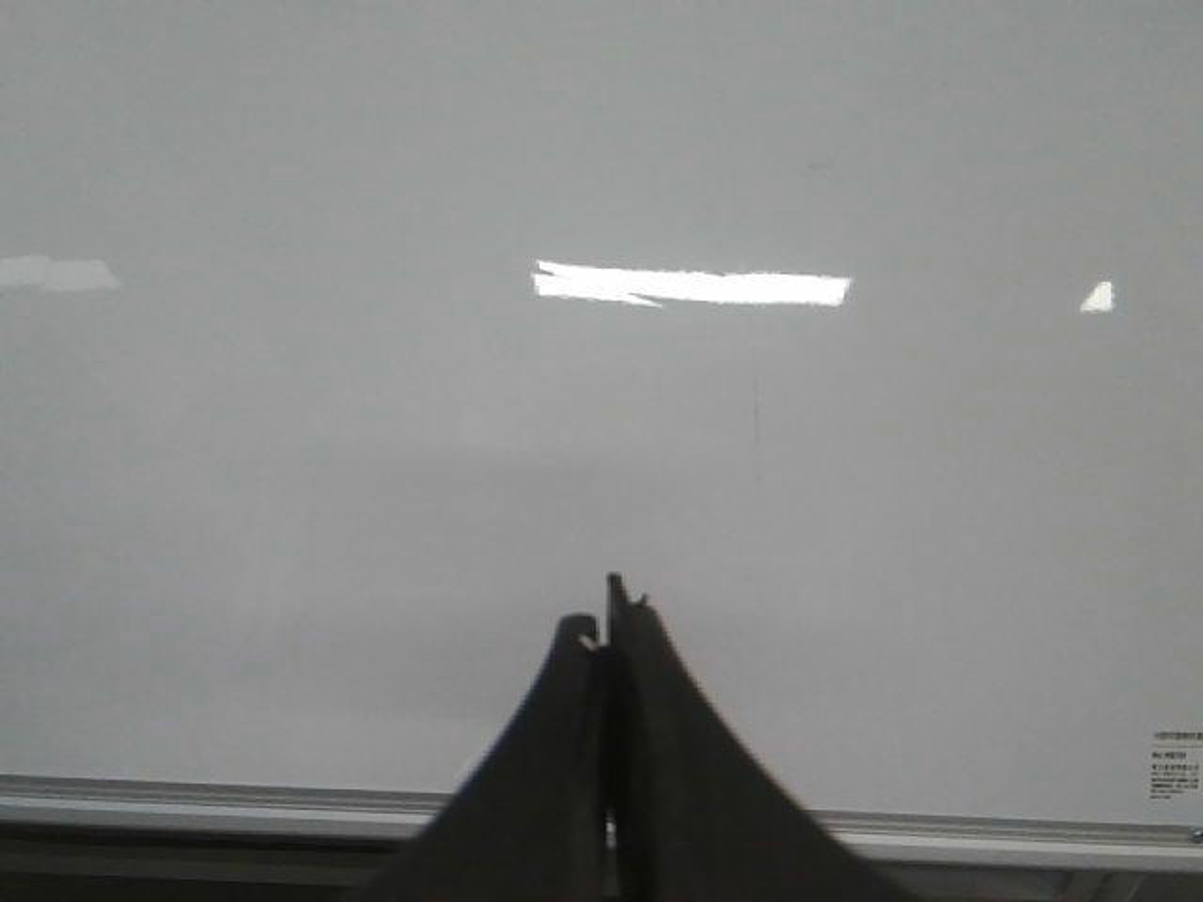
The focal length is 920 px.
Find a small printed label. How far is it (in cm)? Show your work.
Position in the image: (1173, 771)
Opposite edges: (1174, 731), (1174, 799)
Size in the image = 799 − 731 = 68 px
Real size ≈ 2.9 cm
Depth = focal length × real size / size in the image = 920 × 2.9 / 68 = 39.2 cm
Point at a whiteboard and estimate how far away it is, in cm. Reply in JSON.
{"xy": [374, 468], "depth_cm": 36.8}
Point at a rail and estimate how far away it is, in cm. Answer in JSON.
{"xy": [188, 801], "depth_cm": 36.9}
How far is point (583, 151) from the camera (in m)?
0.36
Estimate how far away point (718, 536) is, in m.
0.37
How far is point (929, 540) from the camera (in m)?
0.37
